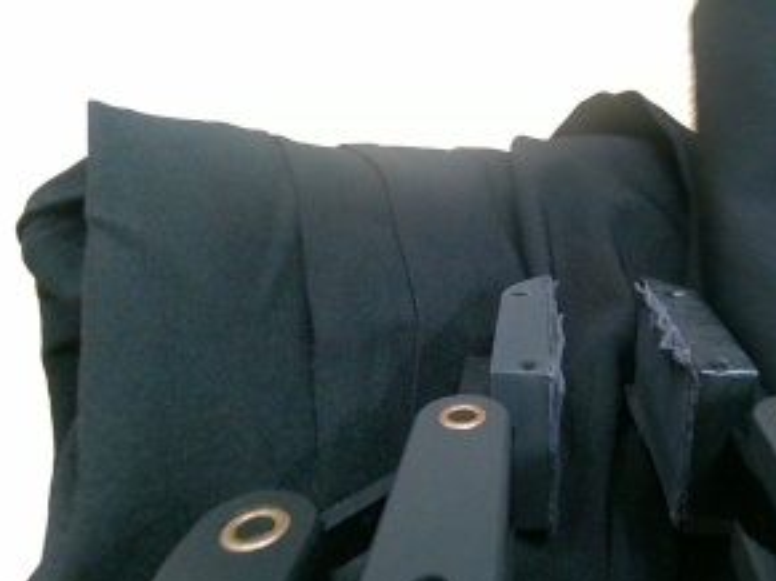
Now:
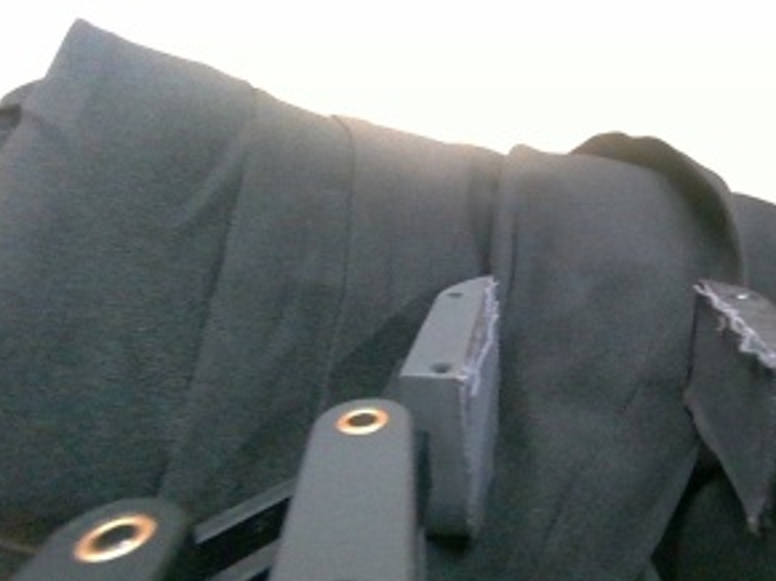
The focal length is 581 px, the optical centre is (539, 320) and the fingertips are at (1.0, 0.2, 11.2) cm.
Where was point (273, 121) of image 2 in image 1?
[306, 168]
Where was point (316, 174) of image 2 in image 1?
[360, 213]
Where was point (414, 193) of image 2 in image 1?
[446, 209]
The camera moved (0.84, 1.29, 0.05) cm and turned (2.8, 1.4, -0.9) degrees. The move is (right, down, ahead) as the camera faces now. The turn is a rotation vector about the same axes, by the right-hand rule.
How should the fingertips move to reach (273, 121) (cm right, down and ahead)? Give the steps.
In image 1: (306, 168)
Lens distortion: small
Corrected for the turn = (306, 168) rotated by (-2.8, -1.4, 0.9) degrees = (294, 193)
Shift in y = 193 − 121 = 72 px
Pixels from centre = 193 − 320 = -127 px
Depth = (focal length × move down − pixels from centre × move ahead) ÷ shift = (581 × 1.29 − (-127) × 0.05) ÷ 72 = (749.49 − (-6.35)) ÷ 72 = 755.84 ÷ 72 = 10.5 cm
Right of the camera = (x − centre x) × depth ÷ focal length = (273 − 539) × 10.5 ÷ 581 = -4.8 cm
Down from the camera = (y − centre y) × depth ÷ focal length = (121 − 320) × 10.5 ÷ 581 = -3.6 cm
From the fingertips = (right, down, depth) − fingertips = (-4.8, -3.6, 10.5) − (1.0, 0.2, 11.2) = (-5.8, -3.8, -0.7) cm
Is that point where the fingertips would close? no
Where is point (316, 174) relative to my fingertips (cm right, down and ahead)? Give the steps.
In image 1: (360, 213)
Lens distortion: small
Corrected for the turn = (360, 213) rotated by (-2.8, -1.4, 0.9) degrees = (347, 239)
Shift in y = 239 − 174 = 65 px
Pixels from centre = 239 − 320 = -81 px
Depth = (focal length × move down − pixels from centre × move ahead) ÷ shift = (581 × 1.29 − (-81) × 0.05) ÷ 65 = (749.49 − (-4.05)) ÷ 65 = 753.54 ÷ 65 = 11.6 cm
Right of the camera = (x − centre x) × depth ÷ focal length = (316 − 539) × 11.6 ÷ 581 = -4.5 cm
Down from the camera = (y − centre y) × depth ÷ focal length = (174 − 320) × 11.6 ÷ 581 = -2.9 cm
From the fingertips = (right, down, depth) − fingertips = (-4.5, -2.9, 11.6) − (1.0, 0.2, 11.2) = (-5.5, -3.1, 0.4) cm
Is that point where the fingertips would close? no
